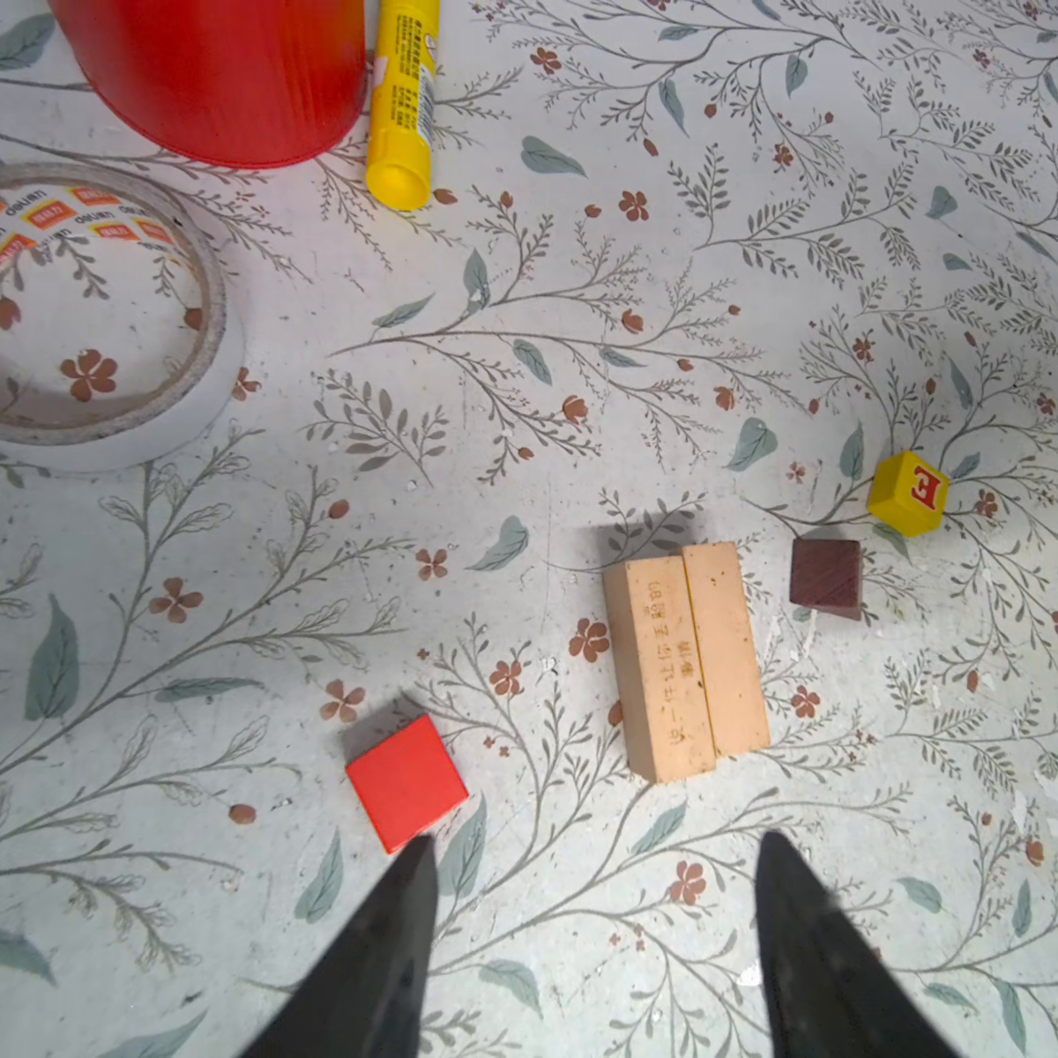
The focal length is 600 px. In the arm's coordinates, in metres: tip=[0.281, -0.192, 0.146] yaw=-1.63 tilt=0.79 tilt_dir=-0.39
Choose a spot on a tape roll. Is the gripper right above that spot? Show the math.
Tape roll: pixel (44, 317)
Spot straight below the gripper: (474, 782)
Offset right in the picture: about -0.154 m
Offset up in the picture: about 0.146 m
Picture right, in the arm's axes = (cos(yaw), sin(yaw)) = (cos(-1.63), sin(-1.63)) = (-0.059, -0.998)
Picture up, in the arm's axes = (-sin(yaw), cos(yaw)) = (0.998, -0.059)
Move = offset right * picture right + offset up * picture up = -0.154 * (-0.059, -0.998) + 0.146 * (0.998, -0.059) = (0.155, 0.145) m
New position = tip + move = (0.281, -0.192) + (0.155, 0.145) = (0.436, -0.047) m
Length of the move = sqrt(0.155^2 + 0.145^2) = 0.212 m
Lined up (within 0.02 m)? 0.212 >= 0.02, so no
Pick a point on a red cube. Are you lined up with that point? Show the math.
Red cube: pixel (409, 784)
Spot straight below the gripper: (474, 782)
Offset right in the picture: about -0.023 m
Offset up in the picture: about 0.002 m
Picture right, in the arm's axes = (cos(yaw), sin(yaw)) = (cos(-1.63), sin(-1.63)) = (-0.059, -0.998)
Picture up, in the arm's axes = (-sin(yaw), cos(yaw)) = (0.998, -0.059)
Move = offset right * picture right + offset up * picture up = -0.023 * (-0.059, -0.998) + 0.002 * (0.998, -0.059) = (0.003, 0.023) m
New position = tip + move = (0.281, -0.192) + (0.003, 0.023) = (0.284, -0.169) m
Length of the move = sqrt(0.003^2 + 0.023^2) = 0.023 m
Lined up (within 0.02 m)? 0.023 >= 0.02, so no
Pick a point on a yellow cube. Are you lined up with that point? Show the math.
Yellow cube: pixel (908, 490)
Spot straight below the gripper: (474, 782)
Offset right in the picture: about 0.199 m
Offset up in the picture: about 0.117 m
Picture right, in the arm's axes = (cos(yaw), sin(yaw)) = (cos(-1.63), sin(-1.63)) = (-0.059, -0.998)
Picture up, in the arm's axes = (-sin(yaw), cos(yaw)) = (0.998, -0.059)
Move = offset right * picture right + offset up * picture up = 0.199 * (-0.059, -0.998) + 0.117 * (0.998, -0.059) = (0.105, -0.206) m
New position = tip + move = (0.281, -0.192) + (0.105, -0.206) = (0.386, -0.398) m
Length of the move = sqrt(0.105^2 + (-0.206)^2) = 0.231 m
Lined up (within 0.02 m)? 0.231 >= 0.02, so no
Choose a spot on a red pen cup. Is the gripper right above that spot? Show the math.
Red pen cup: pixel (238, 82)
Spot straight below the gripper: (474, 782)
Offset right in the picture: about -0.097 m
Offset up in the picture: about 0.221 m
Picture right, in the arm's axes = (cos(yaw), sin(yaw)) = (cos(-1.63), sin(-1.63)) = (-0.059, -0.998)
Picture up, in the arm's axes = (-sin(yaw), cos(yaw)) = (0.998, -0.059)
Move = offset right * picture right + offset up * picture up = -0.097 * (-0.059, -0.998) + 0.221 * (0.998, -0.059) = (0.226, 0.084) m
New position = tip + move = (0.281, -0.192) + (0.226, 0.084) = (0.507, -0.108) m
Length of the move = sqrt(0.226^2 + 0.084^2) = 0.241 m
Lined up (within 0.02 m)? 0.241 >= 0.02, so no
